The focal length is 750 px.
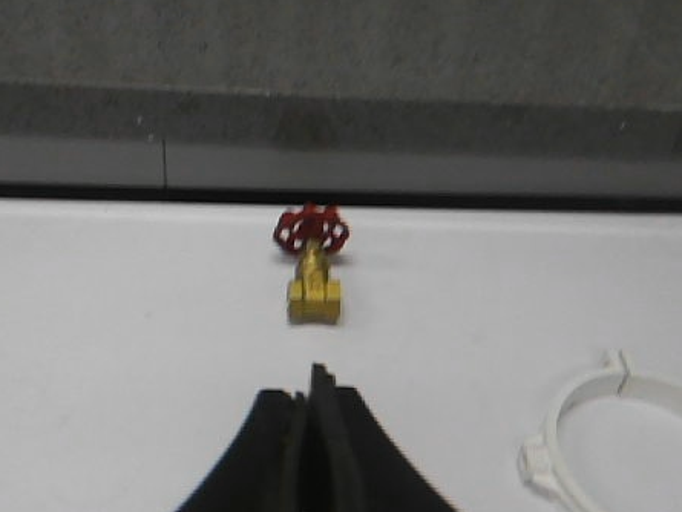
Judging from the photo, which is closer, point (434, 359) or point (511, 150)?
point (434, 359)

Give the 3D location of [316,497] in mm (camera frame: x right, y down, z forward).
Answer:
(-4, 35, 108)

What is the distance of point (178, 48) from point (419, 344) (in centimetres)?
27.3

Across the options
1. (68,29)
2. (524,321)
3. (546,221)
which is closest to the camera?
(524,321)

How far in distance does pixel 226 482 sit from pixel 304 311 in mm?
392

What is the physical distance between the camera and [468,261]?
54.7cm

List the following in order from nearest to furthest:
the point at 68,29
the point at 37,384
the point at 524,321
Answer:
the point at 37,384 → the point at 524,321 → the point at 68,29

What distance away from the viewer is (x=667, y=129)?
1.823 feet

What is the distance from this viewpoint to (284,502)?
8.5 cm

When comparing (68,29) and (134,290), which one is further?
(68,29)

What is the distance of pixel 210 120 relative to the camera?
52.3 cm

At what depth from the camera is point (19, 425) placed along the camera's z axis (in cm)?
40.5

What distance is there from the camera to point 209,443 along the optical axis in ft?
1.34

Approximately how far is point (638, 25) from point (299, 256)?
32.3cm

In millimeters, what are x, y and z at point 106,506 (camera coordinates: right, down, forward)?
(-118, 126, 374)

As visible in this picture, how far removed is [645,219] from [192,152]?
0.35 m

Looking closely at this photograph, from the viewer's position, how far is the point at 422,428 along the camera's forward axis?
1.418 ft

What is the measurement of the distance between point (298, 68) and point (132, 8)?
5.23 inches

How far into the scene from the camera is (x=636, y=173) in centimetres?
59.3

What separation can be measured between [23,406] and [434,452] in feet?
0.76

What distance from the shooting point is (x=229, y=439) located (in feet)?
1.35

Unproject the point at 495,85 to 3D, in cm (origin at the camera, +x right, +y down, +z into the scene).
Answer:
(10.9, -12.0, 53.8)
